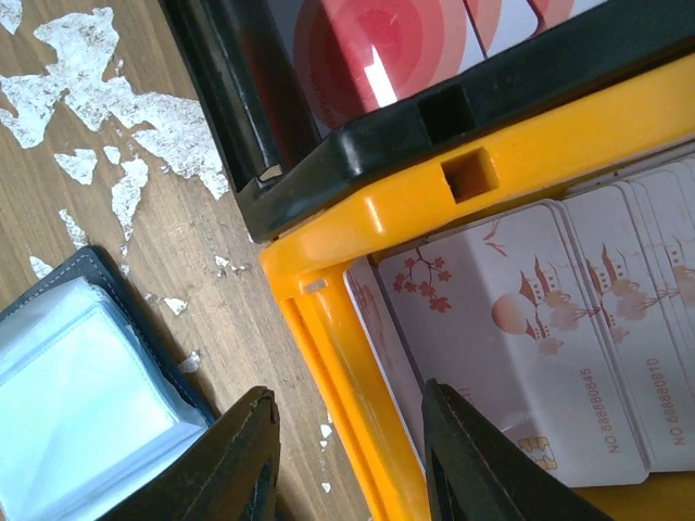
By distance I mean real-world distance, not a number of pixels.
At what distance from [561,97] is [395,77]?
7.1cm

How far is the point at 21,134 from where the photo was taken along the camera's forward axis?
0.165m

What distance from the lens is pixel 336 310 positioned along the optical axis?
0.103 m

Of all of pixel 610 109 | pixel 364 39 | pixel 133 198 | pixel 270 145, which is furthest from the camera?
pixel 133 198

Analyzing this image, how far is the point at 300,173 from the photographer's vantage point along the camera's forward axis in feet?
0.263

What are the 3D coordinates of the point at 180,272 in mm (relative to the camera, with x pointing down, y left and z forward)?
(4, 64, 161)

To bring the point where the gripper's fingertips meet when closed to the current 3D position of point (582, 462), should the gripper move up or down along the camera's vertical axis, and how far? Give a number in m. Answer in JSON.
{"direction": "down", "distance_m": 0.027}

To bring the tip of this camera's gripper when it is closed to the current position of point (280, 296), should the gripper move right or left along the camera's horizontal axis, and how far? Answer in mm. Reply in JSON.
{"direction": "left", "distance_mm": 19}

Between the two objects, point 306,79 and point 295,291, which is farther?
point 306,79

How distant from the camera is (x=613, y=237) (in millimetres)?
112

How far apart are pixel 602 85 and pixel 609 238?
0.212 ft

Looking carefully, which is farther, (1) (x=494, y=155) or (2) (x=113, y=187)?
(2) (x=113, y=187)

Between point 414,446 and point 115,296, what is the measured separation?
0.125 metres

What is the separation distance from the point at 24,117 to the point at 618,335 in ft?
0.723

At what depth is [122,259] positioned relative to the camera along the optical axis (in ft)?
0.541

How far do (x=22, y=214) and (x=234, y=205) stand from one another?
0.092 meters

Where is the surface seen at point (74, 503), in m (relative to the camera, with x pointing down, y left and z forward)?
(0.098, 0.112, 0.171)

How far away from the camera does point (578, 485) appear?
0.413 feet

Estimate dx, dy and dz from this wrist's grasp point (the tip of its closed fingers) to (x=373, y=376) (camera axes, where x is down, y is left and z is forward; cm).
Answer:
(-0.5, -0.5, 0.9)

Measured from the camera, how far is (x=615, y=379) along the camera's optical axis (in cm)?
11.9

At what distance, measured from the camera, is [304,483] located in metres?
0.164

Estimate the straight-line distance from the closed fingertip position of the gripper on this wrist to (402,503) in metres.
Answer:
0.033

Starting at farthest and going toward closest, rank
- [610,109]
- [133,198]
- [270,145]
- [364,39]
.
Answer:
1. [133,198]
2. [364,39]
3. [270,145]
4. [610,109]

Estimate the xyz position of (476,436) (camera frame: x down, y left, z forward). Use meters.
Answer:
(0.028, -0.021, 0.069)

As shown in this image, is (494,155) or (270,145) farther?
(270,145)

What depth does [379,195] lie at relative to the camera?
2.58 inches

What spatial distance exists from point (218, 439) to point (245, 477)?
14 millimetres
